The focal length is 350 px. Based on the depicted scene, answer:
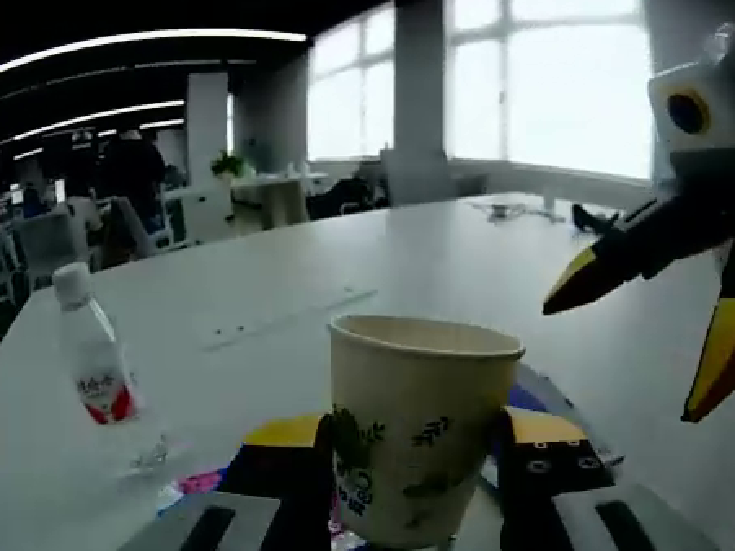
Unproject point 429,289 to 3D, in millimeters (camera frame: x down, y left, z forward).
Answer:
(23, -103, 573)

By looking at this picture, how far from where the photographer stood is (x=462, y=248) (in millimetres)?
793

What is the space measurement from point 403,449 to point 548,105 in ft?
8.589

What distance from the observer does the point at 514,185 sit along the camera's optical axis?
94.85 inches

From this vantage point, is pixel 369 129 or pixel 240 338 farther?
pixel 369 129

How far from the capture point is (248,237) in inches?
37.99

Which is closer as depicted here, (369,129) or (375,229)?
(375,229)

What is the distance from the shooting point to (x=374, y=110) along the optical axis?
11.117ft

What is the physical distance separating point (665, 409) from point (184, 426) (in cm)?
48.4

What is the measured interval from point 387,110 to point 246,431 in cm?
349.4

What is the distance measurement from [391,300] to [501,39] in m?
2.628

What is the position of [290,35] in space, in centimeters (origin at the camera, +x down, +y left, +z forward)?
(-296.6, 104.6, 349.5)

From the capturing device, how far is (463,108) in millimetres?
2578

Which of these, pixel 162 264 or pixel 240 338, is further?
pixel 162 264

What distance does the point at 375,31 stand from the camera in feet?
10.075

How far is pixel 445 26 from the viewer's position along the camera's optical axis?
2409 mm

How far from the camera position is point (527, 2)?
5.918 feet

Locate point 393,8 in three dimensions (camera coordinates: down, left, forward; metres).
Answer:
(-2.726, -0.184, 2.779)

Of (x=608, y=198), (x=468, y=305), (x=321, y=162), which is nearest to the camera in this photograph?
(x=468, y=305)

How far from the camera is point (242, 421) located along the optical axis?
0.295 metres

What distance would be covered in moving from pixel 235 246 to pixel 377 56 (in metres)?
3.218

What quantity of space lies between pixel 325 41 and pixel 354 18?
0.645 metres

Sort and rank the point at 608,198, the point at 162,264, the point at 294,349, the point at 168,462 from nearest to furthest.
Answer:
the point at 168,462
the point at 294,349
the point at 162,264
the point at 608,198
